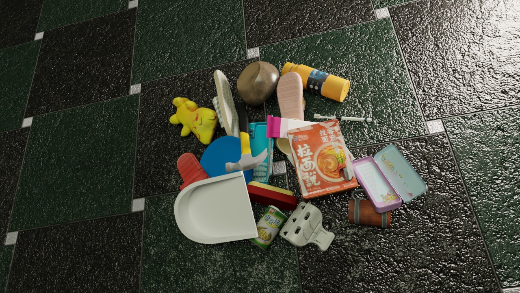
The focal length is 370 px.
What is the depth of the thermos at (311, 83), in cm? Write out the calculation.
Edge pixels: (281, 69), (347, 92)
Physical size parallel to the image plane ≈ 24.2 cm
Size in pixels = √((347 - 281)² + (92 - 69)²) = 70 px
Depth = focal length · physical size / size in pixels = 370 · 24.2 / 70 = 127.9 cm
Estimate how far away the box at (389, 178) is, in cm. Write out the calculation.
Edge pixels: (379, 151), (409, 202)
Physical size parallel to the image plane ≈ 16.7 cm
Size in pixels = √((409 - 379)² + (202 - 151)²) = 59 px
Depth = focal length · physical size / size in pixels = 370 · 16.7 / 59 = 104.7 cm
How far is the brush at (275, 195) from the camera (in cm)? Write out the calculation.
Edge pixels: (247, 189), (297, 202)
Physical size parallel to the image plane ≈ 15.5 cm
Size in pixels = √((297 - 247)² + (202 - 189)²) = 52 px
Depth = focal length · physical size / size in pixels = 370 · 15.5 / 52 = 110.3 cm
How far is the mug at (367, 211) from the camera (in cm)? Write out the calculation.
Edge pixels: (348, 212), (390, 212)
Physical size parallel to the image plane ≈ 12.2 cm
Size in pixels = 390 - 348 = 42 px
Depth = focal length · physical size / size in pixels = 370 · 12.2 / 42 = 107.5 cm
